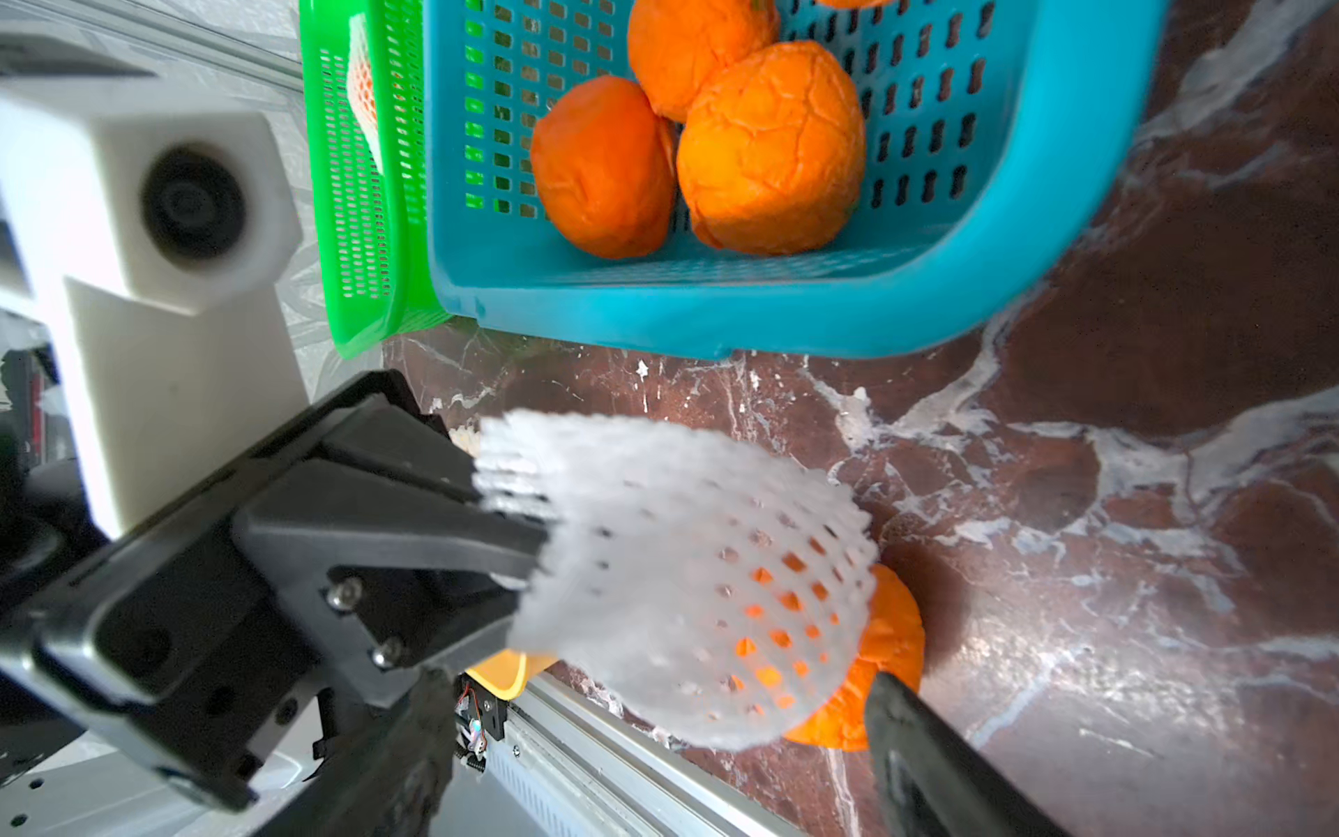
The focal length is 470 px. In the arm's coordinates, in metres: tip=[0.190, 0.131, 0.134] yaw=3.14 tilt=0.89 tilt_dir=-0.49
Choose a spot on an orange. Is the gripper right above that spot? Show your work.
Orange: pixel (890, 653)
Going straight down, the gripper lands at: (904, 541)
Error right in the picture ≈ 0.009 m, ignoring height (the point only appears left of the landing spot because of the viewpoint)
Error up in the picture ≈ -0.025 m
Picture right, in the arm's axes = (cos(yaw), sin(yaw)) = (cos(3.14), sin(3.14)) = (-1.000, 0.002)
Picture up, in the arm's axes = (-sin(yaw), cos(yaw)) = (-0.002, -1.000)
Move = error right × picture right + error up × picture up = 0.009 × (-1.000, 0.002) + (-0.025) × (-0.002, -1.000) = (-0.009, 0.025) m
Target = tip + move = (0.190, 0.131) + (-0.009, 0.025) = (0.181, 0.156) m
Distance to move = √((-0.009)² + 0.025²) = 0.027 m
Lined up (within 0.02 m)? 0.027 ≥ 0.02, so no
